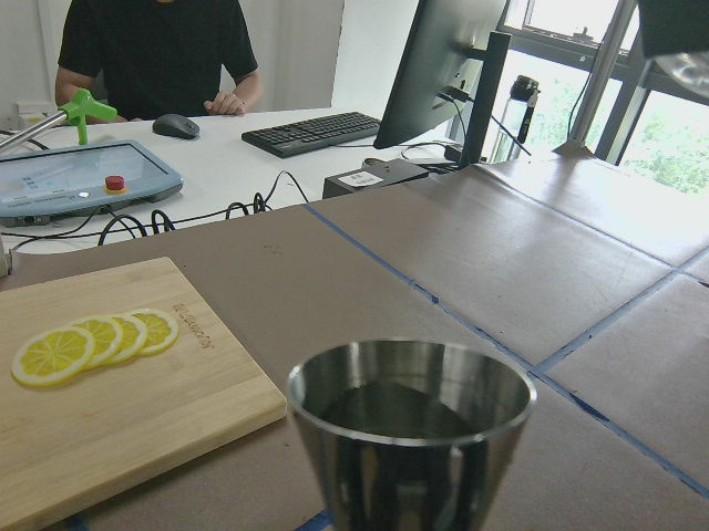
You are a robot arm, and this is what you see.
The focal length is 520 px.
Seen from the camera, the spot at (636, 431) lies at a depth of 18.1 inches.
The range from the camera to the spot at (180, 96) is 56.4 inches.
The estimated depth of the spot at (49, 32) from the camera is 80.8 inches.
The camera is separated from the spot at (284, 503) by 13.8 inches.
